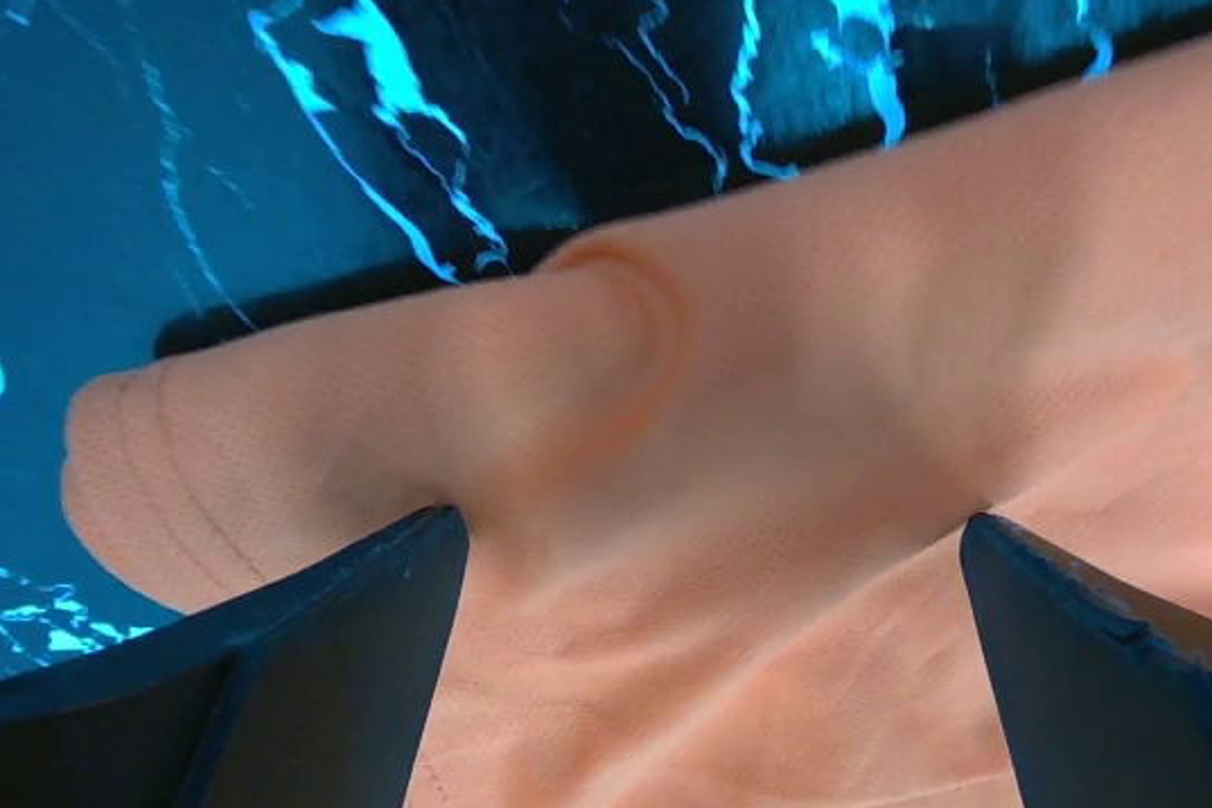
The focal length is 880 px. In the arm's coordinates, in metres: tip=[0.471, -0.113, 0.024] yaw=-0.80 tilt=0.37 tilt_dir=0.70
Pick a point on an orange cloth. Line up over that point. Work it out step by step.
Orange cloth: pixel (1122, 314)
Going straight down, the gripper lands at: (711, 525)
Offset right in the picture ≈ 0.062 m
Offset up in the picture ≈ 0.040 m
Picture right, in the arm's axes = (cos(yaw), sin(yaw)) = (cos(-0.80), sin(-0.80)) = (0.697, -0.717)
Picture up, in the arm's axes = (-sin(yaw), cos(yaw)) = (0.717, 0.697)
Move = offset right × picture right + offset up × picture up = 0.062 × (0.697, -0.717) + 0.040 × (0.717, 0.697) = (0.072, -0.017) m
Target = tip + move = (0.471, -0.113) + (0.072, -0.017) = (0.543, -0.130) m
Distance to move = √(0.072² + (-0.017)²) = 0.074 m
Already lined up (within 0.02 m)? 0.074 ≥ 0.02, so no
